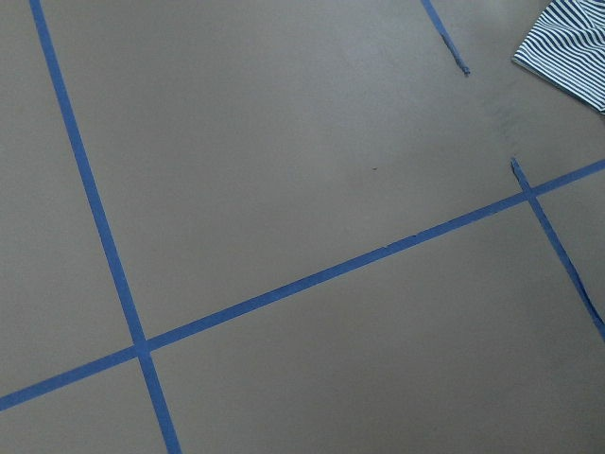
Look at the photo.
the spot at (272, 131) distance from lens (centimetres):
43.8
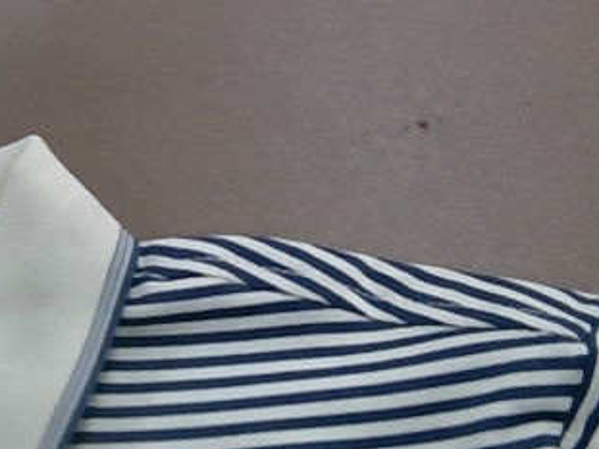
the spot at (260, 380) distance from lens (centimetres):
21.5
